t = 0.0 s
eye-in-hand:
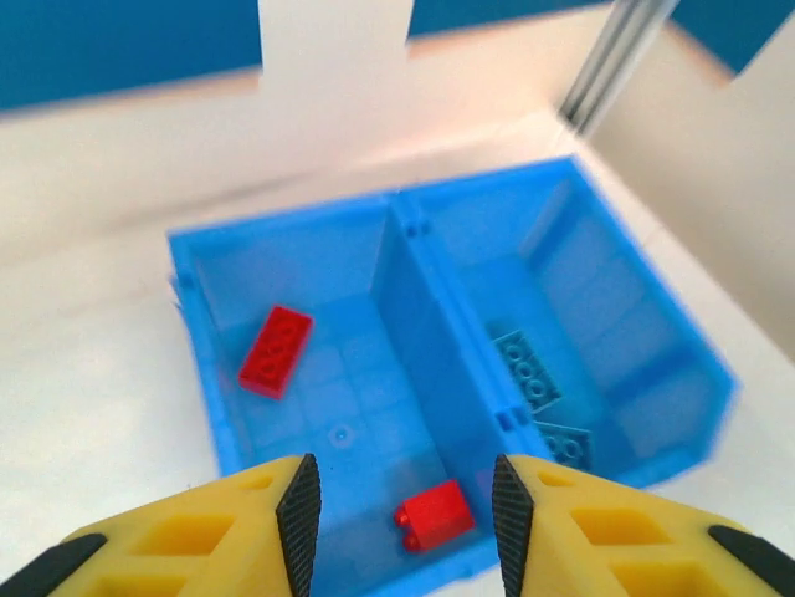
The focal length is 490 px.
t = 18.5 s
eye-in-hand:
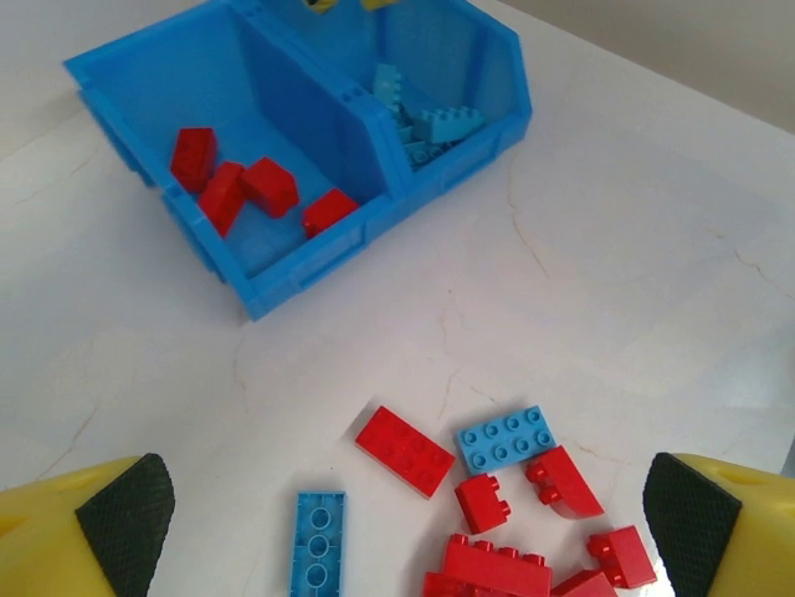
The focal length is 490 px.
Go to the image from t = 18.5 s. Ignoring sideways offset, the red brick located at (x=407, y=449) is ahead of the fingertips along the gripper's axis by 18.6 cm.
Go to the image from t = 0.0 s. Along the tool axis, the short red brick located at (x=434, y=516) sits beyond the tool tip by 14.8 cm.
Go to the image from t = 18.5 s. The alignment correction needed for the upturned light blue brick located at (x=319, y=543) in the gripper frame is 5.2 cm to the left and 19.9 cm down.
